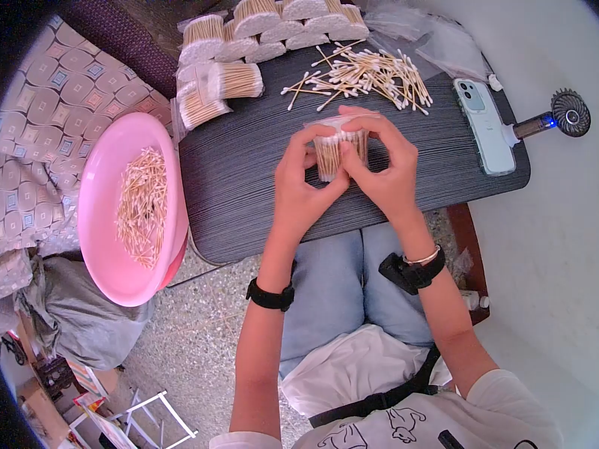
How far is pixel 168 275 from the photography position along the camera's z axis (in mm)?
396

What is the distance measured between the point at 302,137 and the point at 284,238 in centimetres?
11.2

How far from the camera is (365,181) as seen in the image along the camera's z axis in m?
0.221

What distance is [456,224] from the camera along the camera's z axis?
0.679 m

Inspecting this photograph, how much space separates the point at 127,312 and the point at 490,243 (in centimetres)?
130.9

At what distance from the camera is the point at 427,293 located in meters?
0.276

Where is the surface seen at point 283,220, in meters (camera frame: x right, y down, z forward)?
(-0.018, -0.005, 0.254)

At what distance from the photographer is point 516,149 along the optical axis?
0.234 meters

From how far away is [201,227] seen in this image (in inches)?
12.86

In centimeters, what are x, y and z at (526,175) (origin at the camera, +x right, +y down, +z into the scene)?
(38.2, -9.4, 23.9)

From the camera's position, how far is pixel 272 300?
0.899 ft

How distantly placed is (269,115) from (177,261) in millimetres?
313

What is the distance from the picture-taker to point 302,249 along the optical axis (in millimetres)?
342

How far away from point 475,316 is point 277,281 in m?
0.749

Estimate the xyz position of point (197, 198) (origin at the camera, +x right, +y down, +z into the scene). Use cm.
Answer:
(-15.6, -4.0, 32.6)

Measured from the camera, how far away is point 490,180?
0.829ft

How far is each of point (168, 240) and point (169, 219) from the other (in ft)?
0.095
